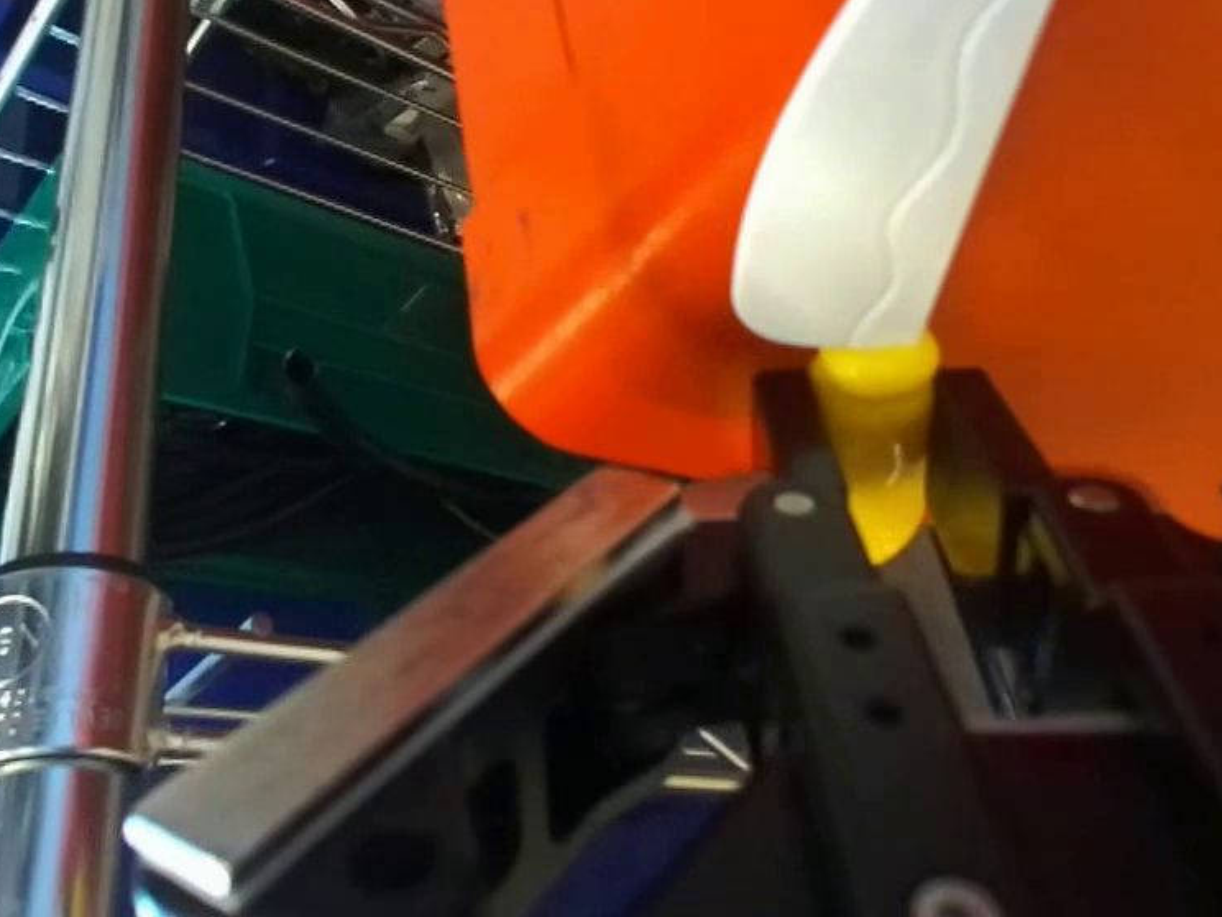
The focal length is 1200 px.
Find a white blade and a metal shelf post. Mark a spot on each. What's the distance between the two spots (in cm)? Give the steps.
White blade: pixel (928, 96), depth ≈ 13.2 cm
Metal shelf post: pixel (101, 276), depth ≈ 25.3 cm
Difference across the image ≈ 14.9 cm
Depth difference = 25.3 − 13.2 = 12.1 cm
Straight-line distance = √(difference across the image² + depth difference²) = √(14.9² + 12.1²) = 19.2 cm
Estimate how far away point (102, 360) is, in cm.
24.2
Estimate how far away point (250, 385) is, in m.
0.372
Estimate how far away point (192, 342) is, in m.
0.370
